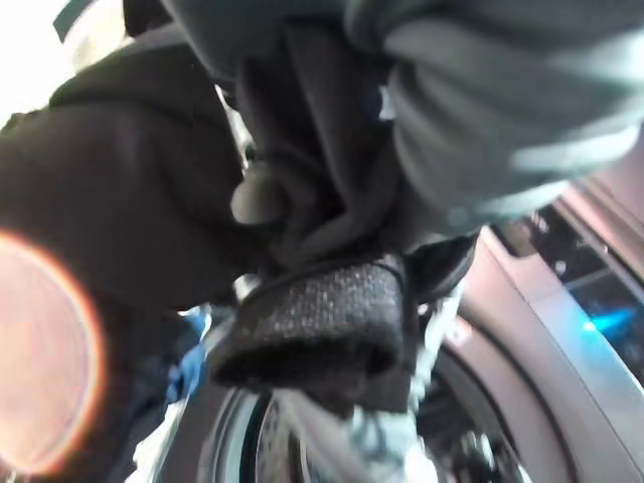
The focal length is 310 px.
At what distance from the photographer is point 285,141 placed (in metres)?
0.07

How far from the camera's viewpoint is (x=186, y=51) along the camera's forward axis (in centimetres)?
11.3

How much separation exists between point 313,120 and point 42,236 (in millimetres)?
130

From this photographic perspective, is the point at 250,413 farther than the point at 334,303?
Yes

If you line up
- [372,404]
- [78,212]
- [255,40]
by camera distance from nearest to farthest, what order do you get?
[255,40] < [372,404] < [78,212]

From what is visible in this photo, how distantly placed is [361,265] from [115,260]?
4.41 inches

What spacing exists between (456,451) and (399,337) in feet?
0.56

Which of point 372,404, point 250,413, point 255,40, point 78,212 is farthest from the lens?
point 250,413

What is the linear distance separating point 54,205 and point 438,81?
0.15 m

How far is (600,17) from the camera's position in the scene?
0.123ft

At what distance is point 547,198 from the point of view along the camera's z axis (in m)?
0.06

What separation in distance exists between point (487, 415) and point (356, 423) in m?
0.29

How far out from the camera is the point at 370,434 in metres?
0.11

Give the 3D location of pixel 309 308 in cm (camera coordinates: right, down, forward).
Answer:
(-0.5, 1.1, 7.4)

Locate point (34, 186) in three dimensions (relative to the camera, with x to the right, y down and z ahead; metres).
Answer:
(-0.116, -0.029, 0.124)

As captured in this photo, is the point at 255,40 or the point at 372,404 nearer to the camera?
the point at 255,40

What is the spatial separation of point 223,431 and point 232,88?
0.47m

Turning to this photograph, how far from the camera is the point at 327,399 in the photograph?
106 millimetres

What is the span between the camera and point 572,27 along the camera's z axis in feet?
0.13

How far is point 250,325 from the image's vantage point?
0.07m

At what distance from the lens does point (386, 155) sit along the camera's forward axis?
0.07m

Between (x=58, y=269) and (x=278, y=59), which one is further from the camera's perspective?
(x=58, y=269)

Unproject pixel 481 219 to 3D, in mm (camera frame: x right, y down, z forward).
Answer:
(32, -8, 67)
